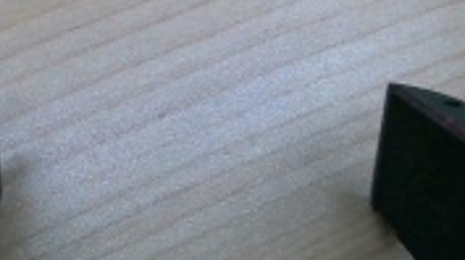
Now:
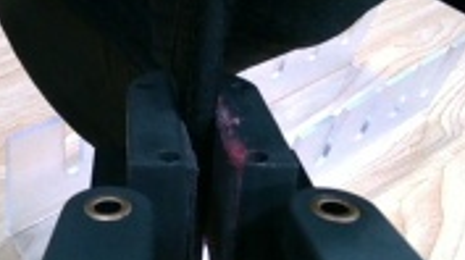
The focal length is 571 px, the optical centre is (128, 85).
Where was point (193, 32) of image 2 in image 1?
moved
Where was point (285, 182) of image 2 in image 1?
on the gripper
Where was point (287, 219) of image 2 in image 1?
on the gripper
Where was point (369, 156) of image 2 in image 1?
out of view
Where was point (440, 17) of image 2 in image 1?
out of view
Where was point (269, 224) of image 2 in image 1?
on the gripper
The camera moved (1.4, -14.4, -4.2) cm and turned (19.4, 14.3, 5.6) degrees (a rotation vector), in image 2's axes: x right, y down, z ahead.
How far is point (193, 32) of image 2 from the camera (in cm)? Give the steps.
Match in image 1: it moved, so can't triangulate
Estimated depth ≈ 8.9 cm
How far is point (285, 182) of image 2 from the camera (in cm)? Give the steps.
Match in image 1: it moves with the camera, so can't triangulate
Estimated depth ≈ 7.8 cm
